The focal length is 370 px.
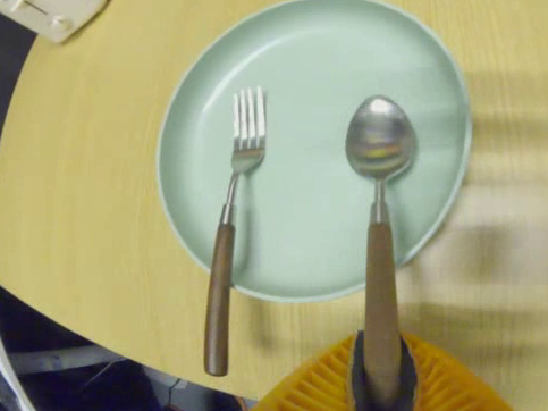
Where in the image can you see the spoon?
(381,212)

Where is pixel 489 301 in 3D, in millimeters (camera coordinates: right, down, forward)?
(110, 63, 165)

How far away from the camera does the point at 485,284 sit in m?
0.167

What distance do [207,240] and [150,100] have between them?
0.161 metres

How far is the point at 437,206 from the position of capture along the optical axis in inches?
6.59

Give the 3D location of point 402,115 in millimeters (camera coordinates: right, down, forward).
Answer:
(67, -55, 180)

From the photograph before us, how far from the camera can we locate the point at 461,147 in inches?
6.40

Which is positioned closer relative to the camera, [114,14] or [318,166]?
[318,166]

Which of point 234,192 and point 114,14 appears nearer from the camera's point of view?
point 234,192

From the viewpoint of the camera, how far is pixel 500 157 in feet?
0.558

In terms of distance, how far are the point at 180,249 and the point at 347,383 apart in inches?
7.32

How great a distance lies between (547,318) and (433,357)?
98 mm

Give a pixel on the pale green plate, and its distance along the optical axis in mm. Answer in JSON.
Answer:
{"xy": [314, 43], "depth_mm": 226}

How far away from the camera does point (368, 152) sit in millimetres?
183

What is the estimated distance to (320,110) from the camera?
8.63 inches

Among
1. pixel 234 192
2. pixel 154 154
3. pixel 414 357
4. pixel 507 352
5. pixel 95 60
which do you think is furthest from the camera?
pixel 95 60

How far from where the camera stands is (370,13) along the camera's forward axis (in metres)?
0.195

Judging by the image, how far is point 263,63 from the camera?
24.2 centimetres

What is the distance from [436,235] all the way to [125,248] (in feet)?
0.804
